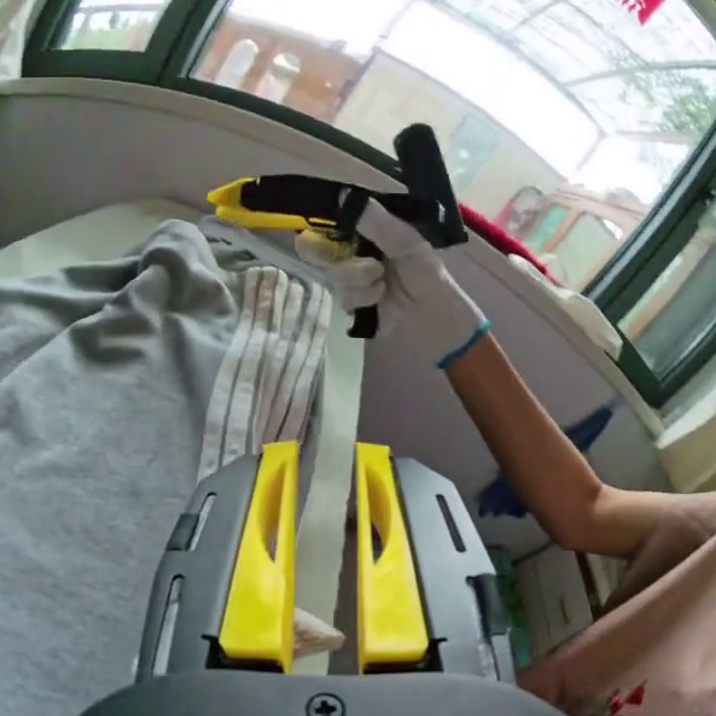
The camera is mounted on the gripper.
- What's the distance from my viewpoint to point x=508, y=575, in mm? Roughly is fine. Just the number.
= 1174
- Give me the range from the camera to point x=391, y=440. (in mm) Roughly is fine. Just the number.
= 882
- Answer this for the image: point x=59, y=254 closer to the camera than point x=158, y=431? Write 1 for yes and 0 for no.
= 0
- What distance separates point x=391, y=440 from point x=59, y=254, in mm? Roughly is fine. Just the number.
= 810
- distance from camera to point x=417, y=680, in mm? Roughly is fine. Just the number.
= 38
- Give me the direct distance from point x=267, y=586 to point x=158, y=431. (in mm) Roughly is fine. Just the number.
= 171
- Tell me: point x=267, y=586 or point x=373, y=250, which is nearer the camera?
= point x=267, y=586
